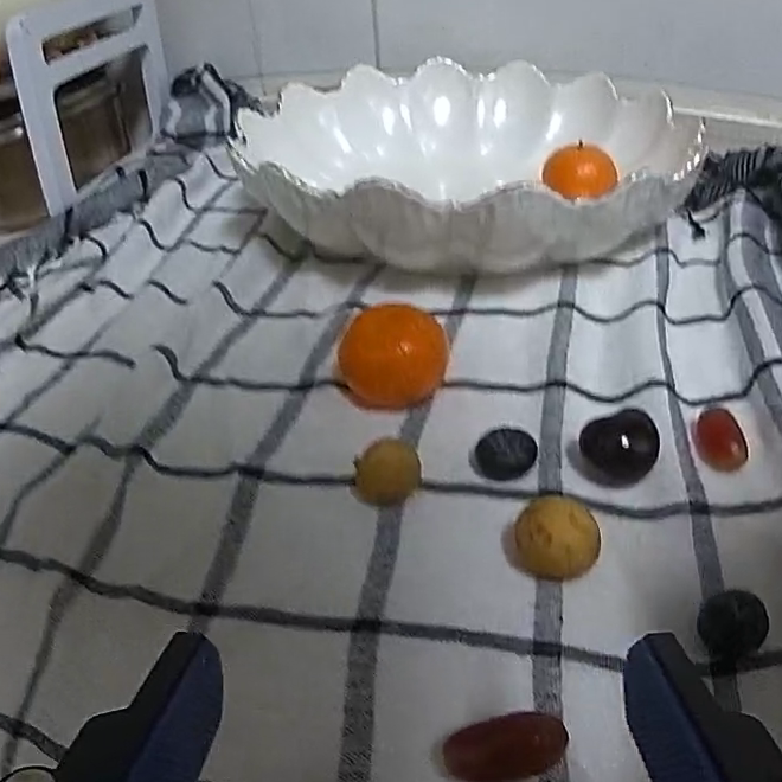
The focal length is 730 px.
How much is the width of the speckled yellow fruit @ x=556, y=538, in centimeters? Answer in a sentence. The real width of the speckled yellow fruit @ x=556, y=538 is roughly 2.8 cm.
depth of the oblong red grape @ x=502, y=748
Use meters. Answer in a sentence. In this image, the depth of the oblong red grape @ x=502, y=748 is roughly 0.171 m.
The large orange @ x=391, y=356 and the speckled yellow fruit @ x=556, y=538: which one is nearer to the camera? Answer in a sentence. From the camera's viewpoint, the closer of the large orange @ x=391, y=356 and the speckled yellow fruit @ x=556, y=538 is the speckled yellow fruit.
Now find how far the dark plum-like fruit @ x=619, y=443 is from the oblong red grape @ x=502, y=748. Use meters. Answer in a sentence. The distance separating the oblong red grape @ x=502, y=748 and the dark plum-like fruit @ x=619, y=443 is roughly 0.118 m.
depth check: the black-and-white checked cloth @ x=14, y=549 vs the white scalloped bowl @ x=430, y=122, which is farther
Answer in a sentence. When the black-and-white checked cloth @ x=14, y=549 and the white scalloped bowl @ x=430, y=122 are compared by camera distance, the farther is the white scalloped bowl.
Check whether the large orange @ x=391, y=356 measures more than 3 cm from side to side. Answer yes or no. Yes
